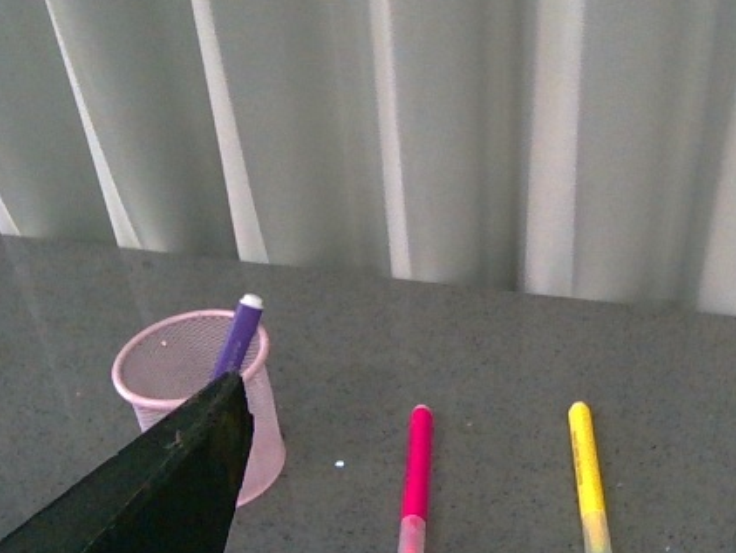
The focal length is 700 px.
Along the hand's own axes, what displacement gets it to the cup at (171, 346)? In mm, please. 196 left / 209 down / 270 forward
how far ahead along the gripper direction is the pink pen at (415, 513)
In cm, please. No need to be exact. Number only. 21
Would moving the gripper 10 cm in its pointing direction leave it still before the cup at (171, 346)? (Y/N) Y
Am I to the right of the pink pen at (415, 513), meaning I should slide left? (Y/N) Y
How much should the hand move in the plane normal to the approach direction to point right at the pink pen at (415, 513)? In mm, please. 40 left / 289 down
